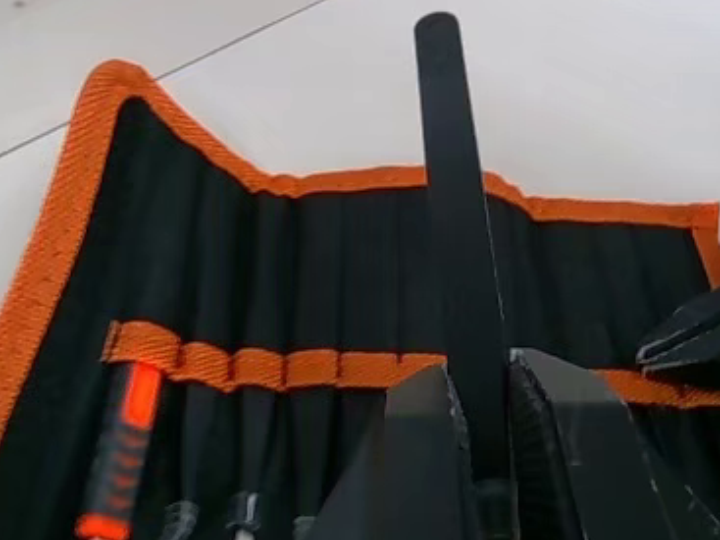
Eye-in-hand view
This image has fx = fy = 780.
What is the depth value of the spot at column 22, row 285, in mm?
206 millimetres
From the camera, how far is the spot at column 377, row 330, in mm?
220 millimetres
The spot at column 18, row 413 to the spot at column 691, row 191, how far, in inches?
8.8 inches
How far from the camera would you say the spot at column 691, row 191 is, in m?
0.267 metres
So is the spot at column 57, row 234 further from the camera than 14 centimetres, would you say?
yes
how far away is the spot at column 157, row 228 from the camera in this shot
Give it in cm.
22.8 centimetres
